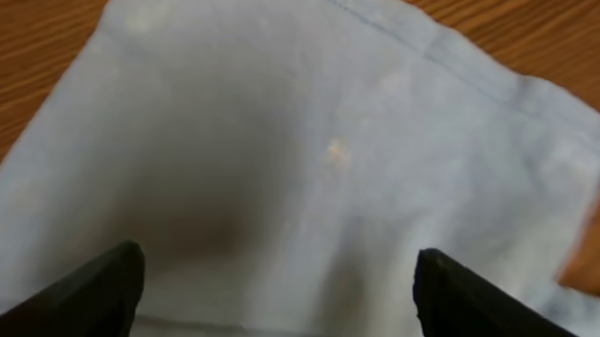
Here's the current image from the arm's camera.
tool tip to the light blue fabric at (278,132) along axis = 6.0 centimetres
the light blue fabric at (278,132) up/down from approach axis (gripper frame) = 0.7 centimetres up
